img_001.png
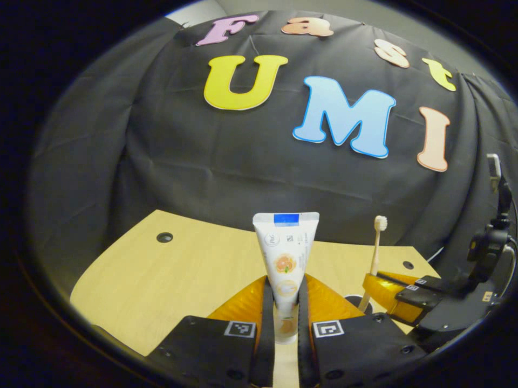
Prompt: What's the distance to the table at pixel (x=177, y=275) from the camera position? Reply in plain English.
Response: From the viewpoint of this photo, the table at pixel (x=177, y=275) is 0.378 metres away.

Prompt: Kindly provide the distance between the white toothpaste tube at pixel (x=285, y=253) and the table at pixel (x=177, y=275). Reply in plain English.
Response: The real-world distance between the white toothpaste tube at pixel (x=285, y=253) and the table at pixel (x=177, y=275) is approximately 0.422 metres.

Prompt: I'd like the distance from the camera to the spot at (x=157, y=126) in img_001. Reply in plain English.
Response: By my estimate, the spot at (x=157, y=126) in img_001 is 0.713 metres from the camera.

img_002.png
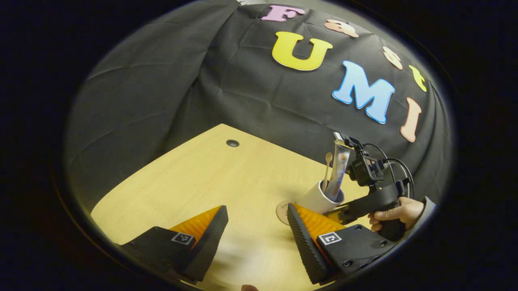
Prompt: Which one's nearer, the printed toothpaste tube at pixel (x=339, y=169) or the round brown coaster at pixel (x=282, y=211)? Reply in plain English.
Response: Weighing the printed toothpaste tube at pixel (x=339, y=169) against the round brown coaster at pixel (x=282, y=211) for camera distance, the nearer is the printed toothpaste tube.

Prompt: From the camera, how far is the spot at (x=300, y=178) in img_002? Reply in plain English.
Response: Along the camera's viewing axis, the spot at (x=300, y=178) in img_002 is 0.484 metres out.

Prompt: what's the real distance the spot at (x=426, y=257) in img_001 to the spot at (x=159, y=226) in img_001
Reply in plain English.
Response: Straight-line distance, the spot at (x=426, y=257) in img_001 to the spot at (x=159, y=226) in img_001: 1.465 metres.

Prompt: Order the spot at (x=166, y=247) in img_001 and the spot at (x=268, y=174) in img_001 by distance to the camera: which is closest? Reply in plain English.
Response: Measured from the camera, the closer of the spot at (x=166, y=247) in img_001 and the spot at (x=268, y=174) in img_001 is the spot at (x=166, y=247) in img_001.

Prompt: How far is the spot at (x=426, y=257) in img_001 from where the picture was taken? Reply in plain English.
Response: The range from the camera to the spot at (x=426, y=257) in img_001 is 0.627 metres.

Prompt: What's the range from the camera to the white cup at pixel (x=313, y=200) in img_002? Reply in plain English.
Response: The white cup at pixel (x=313, y=200) in img_002 is at a depth of 0.278 metres.

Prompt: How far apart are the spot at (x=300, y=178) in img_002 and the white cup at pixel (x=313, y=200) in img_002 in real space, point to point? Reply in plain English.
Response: The estimated distance from the white cup at pixel (x=313, y=200) in img_002 to the spot at (x=300, y=178) in img_002 is 0.209 metres.

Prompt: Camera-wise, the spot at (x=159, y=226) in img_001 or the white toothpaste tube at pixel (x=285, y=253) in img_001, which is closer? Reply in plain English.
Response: From the camera's viewpoint, the closer of the spot at (x=159, y=226) in img_001 and the white toothpaste tube at pixel (x=285, y=253) in img_001 is the white toothpaste tube at pixel (x=285, y=253) in img_001.

